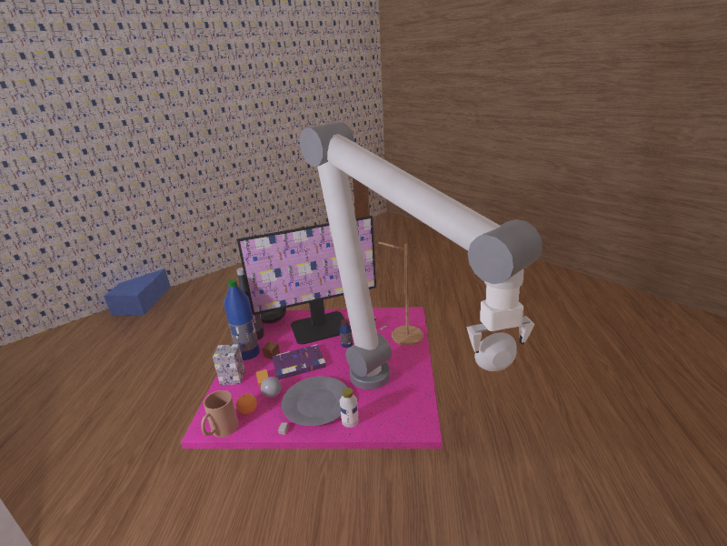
Operator: From this vantage point, how far off is the mug seen at 220,417?
a. 1.25 m
b. 0.65 m
Robot: a. 1.25 m
Operator: Say which is nearer to the lens: the ball seen at 271,387 or the bottle seen at 345,334.
a. the ball
b. the bottle
Robot: a. the ball
Operator: Depth to the box seen at 229,364, please.
a. 1.45 m
b. 3.18 m
Robot: a. 1.45 m
